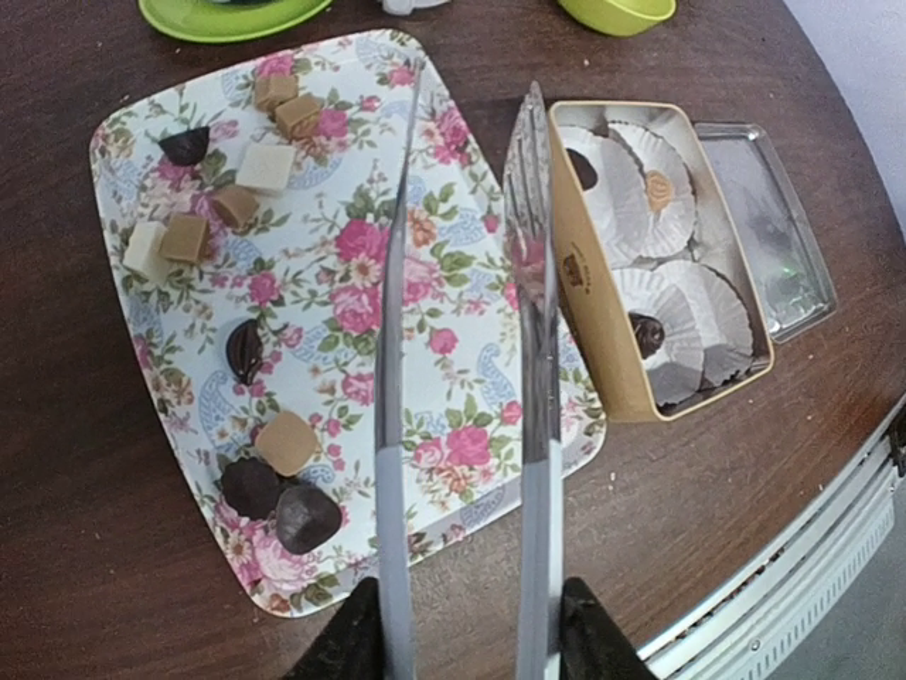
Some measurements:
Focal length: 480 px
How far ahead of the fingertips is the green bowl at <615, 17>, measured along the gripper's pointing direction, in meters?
0.311

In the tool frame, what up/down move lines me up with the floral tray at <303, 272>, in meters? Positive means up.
0.027

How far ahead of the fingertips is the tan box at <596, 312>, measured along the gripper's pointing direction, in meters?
0.181

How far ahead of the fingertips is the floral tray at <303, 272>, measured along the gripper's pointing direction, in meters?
0.168

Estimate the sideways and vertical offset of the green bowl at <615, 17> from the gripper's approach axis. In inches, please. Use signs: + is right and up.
[4.3, 7.9]

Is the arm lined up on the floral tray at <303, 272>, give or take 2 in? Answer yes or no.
no

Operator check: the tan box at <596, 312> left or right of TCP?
right

